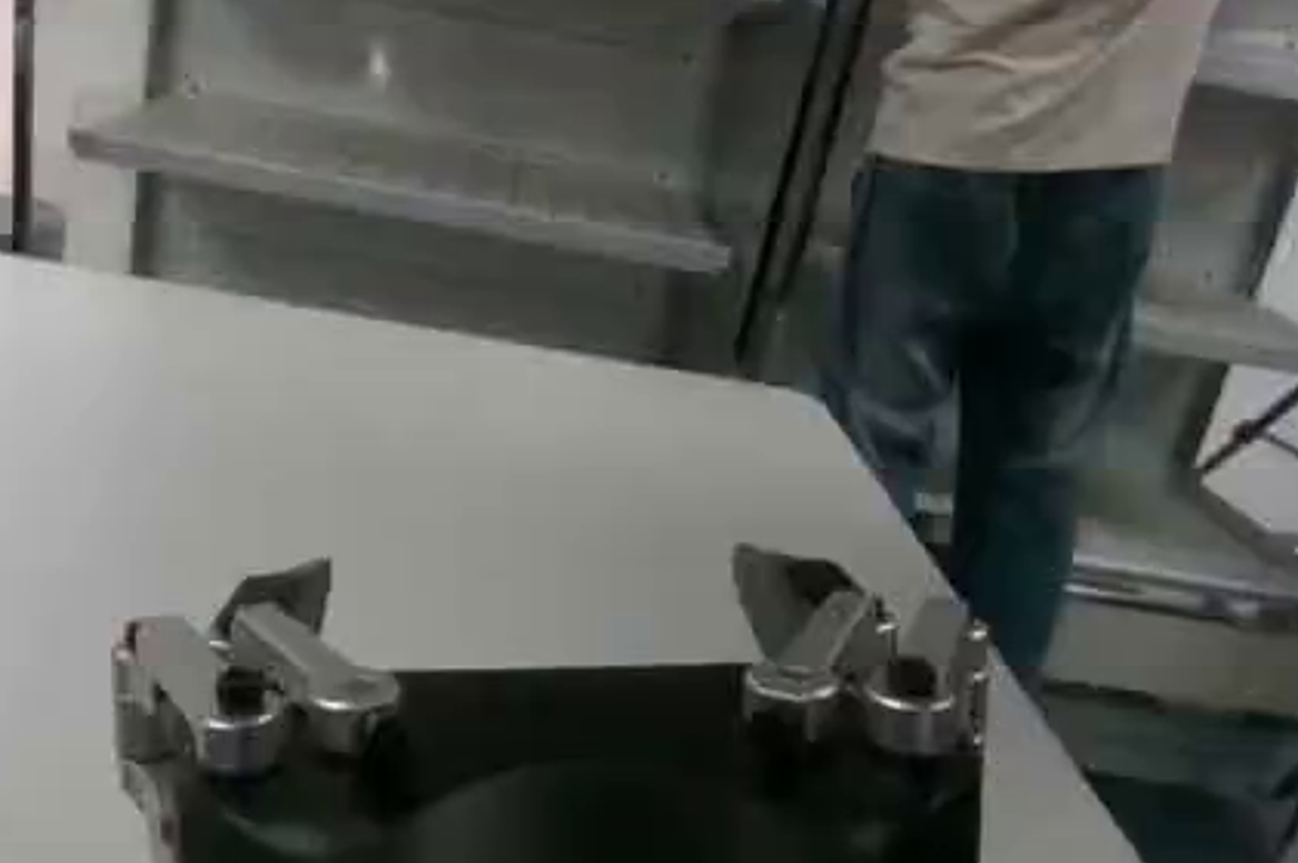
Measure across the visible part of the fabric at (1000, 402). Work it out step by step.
True size ≈ 32.0 cm
Endpoints: (835, 366), (1097, 424)
Apparent size = √((1097 - 835)² + (424 - 366)²) = 268 px
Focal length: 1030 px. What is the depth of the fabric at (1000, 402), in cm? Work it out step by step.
Depth = focal length × true size / apparent size = 1030 × 32.0 / 268 = 123.0 cm
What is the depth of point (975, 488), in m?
1.291
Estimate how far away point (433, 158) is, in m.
1.572
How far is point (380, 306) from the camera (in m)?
1.776
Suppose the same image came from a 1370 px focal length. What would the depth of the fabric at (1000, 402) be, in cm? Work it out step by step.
Depth = focal length × true size / apparent size = 1370 × 32.0 / 268 = 163.6 cm
